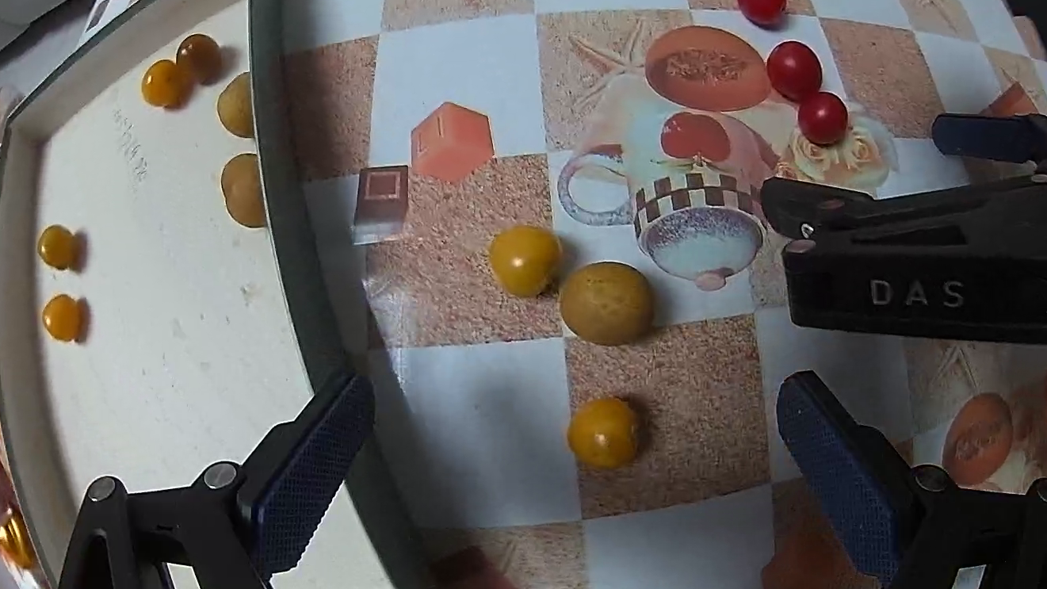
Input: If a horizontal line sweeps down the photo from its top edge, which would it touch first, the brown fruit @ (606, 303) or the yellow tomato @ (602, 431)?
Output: the brown fruit
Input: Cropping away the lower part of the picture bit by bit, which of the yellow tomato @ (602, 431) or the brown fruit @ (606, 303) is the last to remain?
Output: the brown fruit
